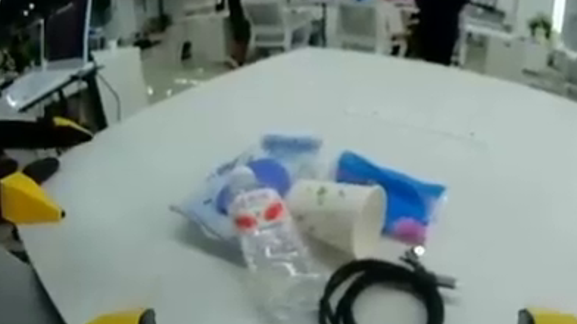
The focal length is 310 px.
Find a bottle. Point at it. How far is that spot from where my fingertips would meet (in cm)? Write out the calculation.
Where the fingertips would meet: at (359, 305), depth ≈ 12.8 cm
Bottle: at (286, 279), depth ≈ 23.2 cm
Ahead = object depth − fingertip depth = 23.2 − 12.8 = 10.4 cm
Right of the fingertips ≈ -4.8 cm
Down from the fingertips ≈ 2.3 cm
Distance = √(ahead² + right² + down²) = √(10.4² + (-4.8)² + 2.3²) = 11.7 cm
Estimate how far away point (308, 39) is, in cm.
327.4
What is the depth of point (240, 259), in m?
0.291
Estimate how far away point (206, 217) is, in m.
0.330
